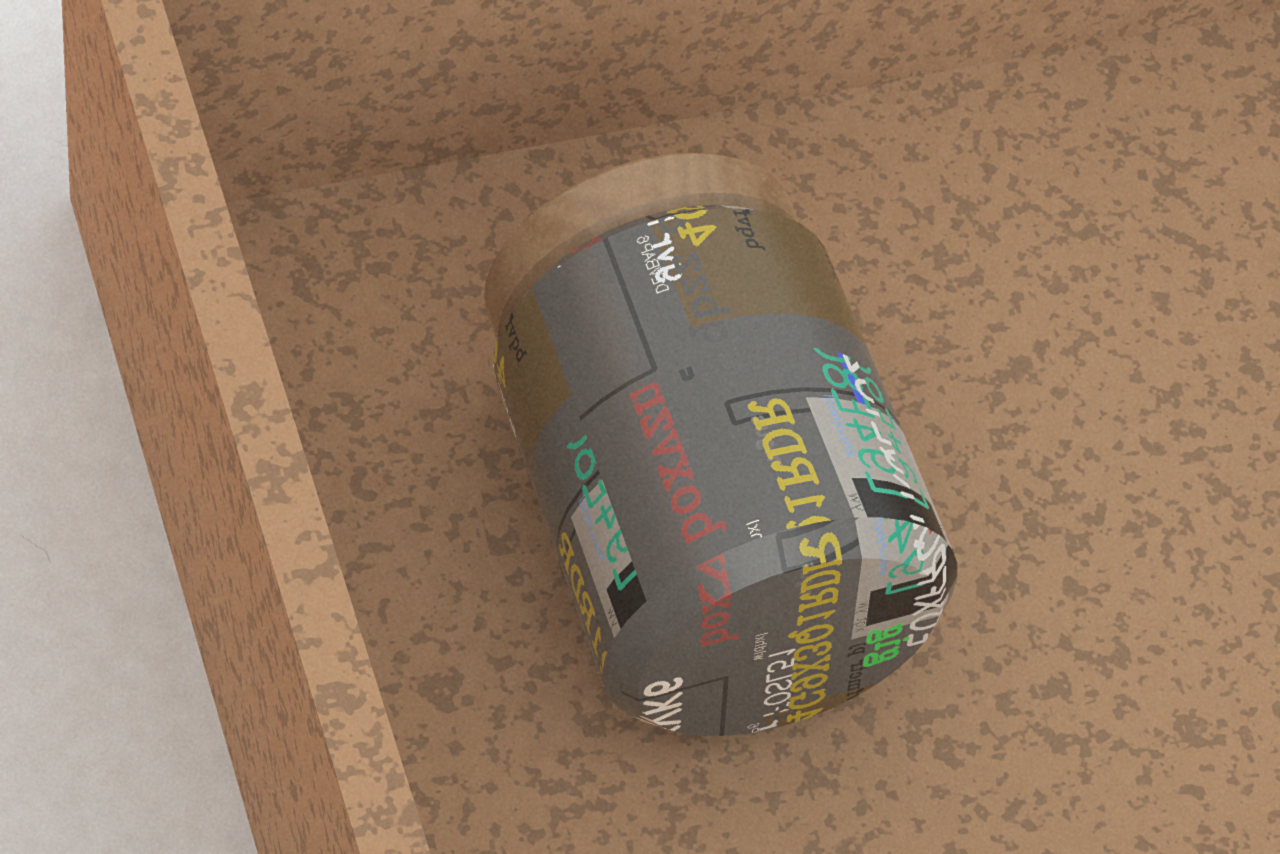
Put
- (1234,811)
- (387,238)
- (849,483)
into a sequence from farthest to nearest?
(387,238) → (1234,811) → (849,483)

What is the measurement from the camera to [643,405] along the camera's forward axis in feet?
2.497

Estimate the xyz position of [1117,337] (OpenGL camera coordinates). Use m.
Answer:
(0.114, 0.021, -0.875)

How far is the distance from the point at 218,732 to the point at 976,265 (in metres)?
0.221

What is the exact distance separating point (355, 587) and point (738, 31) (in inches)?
6.66

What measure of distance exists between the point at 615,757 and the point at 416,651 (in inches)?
1.98

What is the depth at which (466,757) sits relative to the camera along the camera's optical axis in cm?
79.2

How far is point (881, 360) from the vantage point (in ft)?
2.836

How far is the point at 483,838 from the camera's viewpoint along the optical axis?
2.565 ft

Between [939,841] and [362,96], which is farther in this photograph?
[362,96]

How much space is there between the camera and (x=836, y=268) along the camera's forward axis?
0.879 metres

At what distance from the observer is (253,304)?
0.711 m

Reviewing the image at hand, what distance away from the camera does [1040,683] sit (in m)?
0.818

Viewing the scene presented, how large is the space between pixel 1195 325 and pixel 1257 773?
0.402ft

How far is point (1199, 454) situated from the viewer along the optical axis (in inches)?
33.79

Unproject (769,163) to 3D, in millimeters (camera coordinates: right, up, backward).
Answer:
(32, 64, -895)

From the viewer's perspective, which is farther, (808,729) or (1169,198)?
(1169,198)
